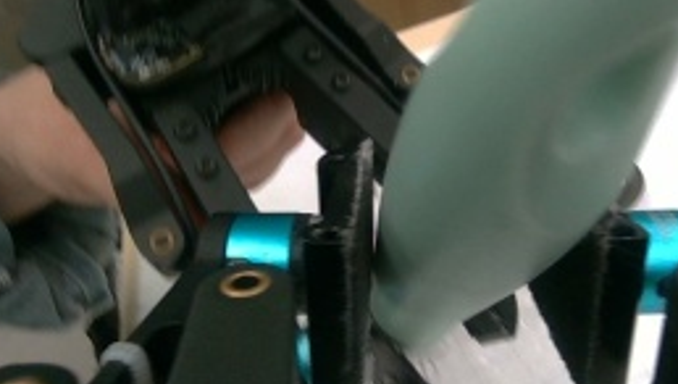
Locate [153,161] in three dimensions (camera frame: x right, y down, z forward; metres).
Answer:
(-0.043, -0.007, 0.138)

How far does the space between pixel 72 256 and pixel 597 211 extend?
22.9 cm

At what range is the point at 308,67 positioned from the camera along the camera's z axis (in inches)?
5.77

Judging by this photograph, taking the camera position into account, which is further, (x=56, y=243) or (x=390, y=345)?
(x=56, y=243)

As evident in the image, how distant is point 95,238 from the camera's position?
0.261 m

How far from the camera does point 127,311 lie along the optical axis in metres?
0.386

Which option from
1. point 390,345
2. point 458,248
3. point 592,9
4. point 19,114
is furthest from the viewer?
point 19,114

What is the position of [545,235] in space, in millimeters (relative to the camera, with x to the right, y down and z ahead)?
(29, 6, 78)

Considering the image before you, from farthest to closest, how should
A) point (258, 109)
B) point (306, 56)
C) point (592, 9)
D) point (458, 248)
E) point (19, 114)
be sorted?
point (19, 114), point (258, 109), point (306, 56), point (458, 248), point (592, 9)

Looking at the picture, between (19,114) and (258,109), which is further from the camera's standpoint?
(19,114)

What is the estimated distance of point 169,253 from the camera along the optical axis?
5.24 inches

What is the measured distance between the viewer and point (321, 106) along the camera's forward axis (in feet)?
0.509

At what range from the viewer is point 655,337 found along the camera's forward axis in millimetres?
269

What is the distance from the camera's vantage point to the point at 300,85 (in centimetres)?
15.4

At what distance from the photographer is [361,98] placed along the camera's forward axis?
0.483ft

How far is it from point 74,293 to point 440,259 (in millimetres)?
209

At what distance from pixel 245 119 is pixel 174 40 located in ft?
0.125

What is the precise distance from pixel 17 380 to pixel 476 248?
56 mm

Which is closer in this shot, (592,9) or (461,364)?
(592,9)

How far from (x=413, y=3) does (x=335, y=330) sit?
1.997 metres

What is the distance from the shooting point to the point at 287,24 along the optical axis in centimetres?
14.8

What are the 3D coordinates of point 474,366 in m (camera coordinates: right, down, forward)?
(0.068, 0.087, 0.285)

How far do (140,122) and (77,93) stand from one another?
0.015 metres
